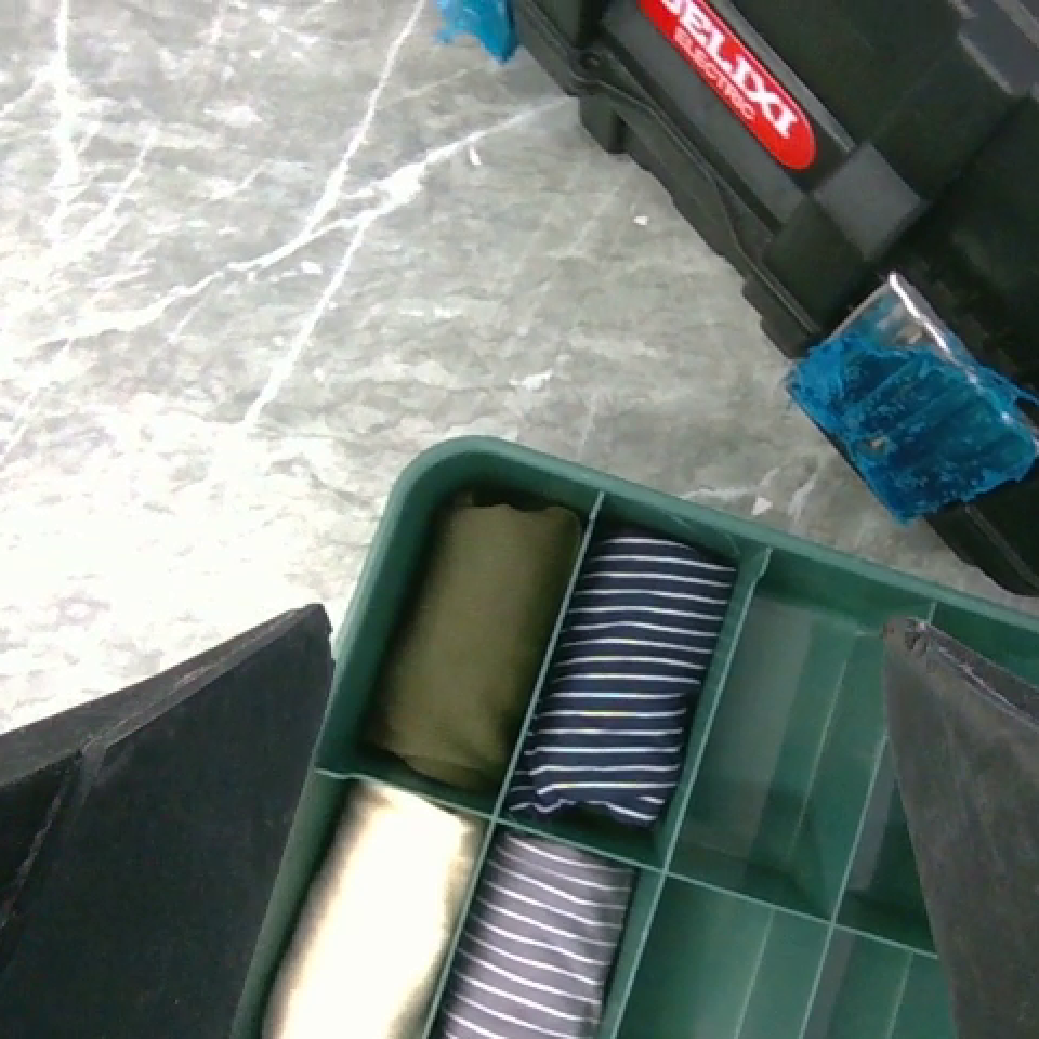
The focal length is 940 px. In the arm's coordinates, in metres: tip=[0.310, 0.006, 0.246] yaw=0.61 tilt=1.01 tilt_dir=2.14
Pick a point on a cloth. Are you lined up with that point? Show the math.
Cloth: at (386, 899)
Spot straight below the gripper: (591, 641)
Offset right in the image ~ -0.068 m
Offset up in the image ~ -0.085 m
Image right, in the arm's axes = (cos(yaw), sin(yaw)) = (cos(0.61), sin(0.61)) = (0.820, 0.573)
Image up, in the arm's axes = (-sin(yaw), cos(yaw)) = (-0.573, 0.820)
Move = offset right * image right + offset up * image up = -0.068 * (0.820, 0.573) + (-0.085) * (-0.573, 0.820) = (-0.007, -0.109) m
Target = tip + move = (0.310, 0.006) + (-0.007, -0.109) = (0.303, -0.103) m
Distance to move = sqrt((-0.007)**2 + (-0.109)**2) = 0.109 m
Lined up (within 0.02 m)? 0.109 >= 0.02, so no
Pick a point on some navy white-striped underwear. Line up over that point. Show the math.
Navy white-striped underwear: at (648, 605)
Spot straight below the gripper: (591, 641)
Offset right in the image ~ 0.021 m
Offset up in the image ~ 0.014 m
Image right, in the arm's axes = (cos(yaw), sin(yaw)) = (cos(0.61), sin(0.61)) = (0.820, 0.573)
Image up, in the arm's axes = (-sin(yaw), cos(yaw)) = (-0.573, 0.820)
Move = offset right * image right + offset up * image up = 0.021 * (0.820, 0.573) + 0.014 * (-0.573, 0.820) = (0.009, 0.024) m
Target = tip + move = (0.310, 0.006) + (0.009, 0.024) = (0.319, 0.030) m
Distance to move = sqrt(0.009**2 + 0.024**2) = 0.026 m
Already lined up (within 0.02 m)? 0.026 >= 0.02, so no
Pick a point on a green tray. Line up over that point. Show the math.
Green tray: at (776, 951)
Spot straight below the gripper: (591, 641)
Offset right in the image ~ 0.074 m
Offset up in the image ~ -0.121 m
Image right, in the arm's axes = (cos(yaw), sin(yaw)) = (cos(0.61), sin(0.61)) = (0.820, 0.573)
Image up, in the arm's axes = (-sin(yaw), cos(yaw)) = (-0.573, 0.820)
Move = offset right * image right + offset up * image up = 0.074 * (0.820, 0.573) + (-0.121) * (-0.573, 0.820) = (0.130, -0.057) m
Target = tip + move = (0.310, 0.006) + (0.130, -0.057) = (0.440, -0.051) m
Distance to move = sqrt(0.130**2 + (-0.057)**2) = 0.142 m
Already lined up (within 0.02 m)? 0.142 >= 0.02, so no
